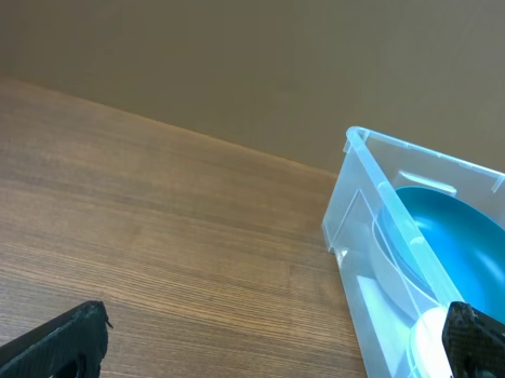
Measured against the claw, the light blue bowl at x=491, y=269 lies right.
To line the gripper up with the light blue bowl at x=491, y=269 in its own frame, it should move 10 in to the right and 8 in down.
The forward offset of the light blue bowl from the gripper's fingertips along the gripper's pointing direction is 11 in.
